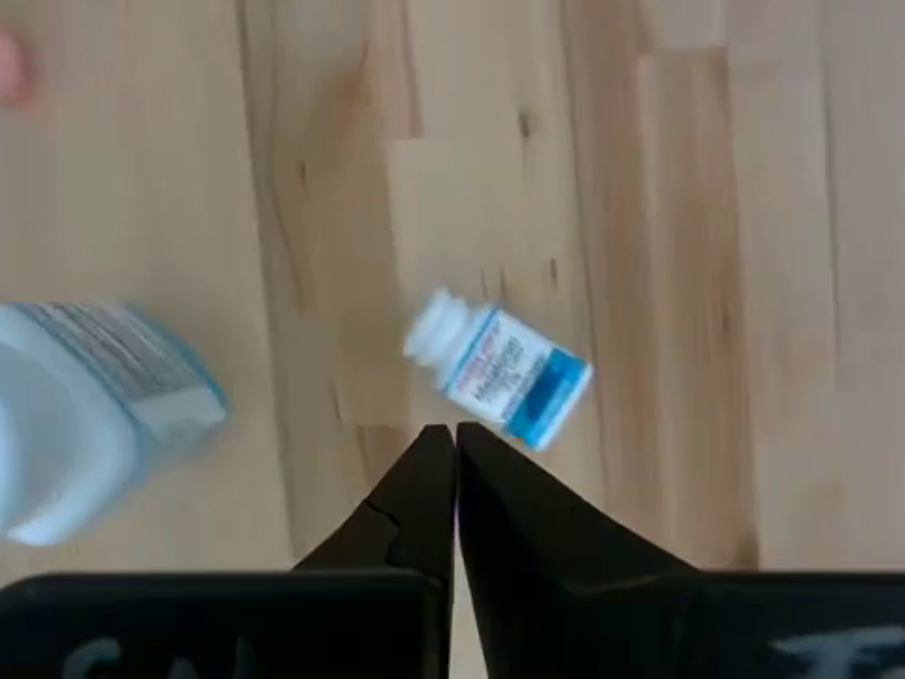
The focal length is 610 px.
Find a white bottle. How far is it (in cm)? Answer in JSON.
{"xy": [508, 374], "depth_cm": 28.5}
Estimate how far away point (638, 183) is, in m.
0.31
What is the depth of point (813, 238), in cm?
30.6
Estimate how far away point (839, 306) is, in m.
0.31
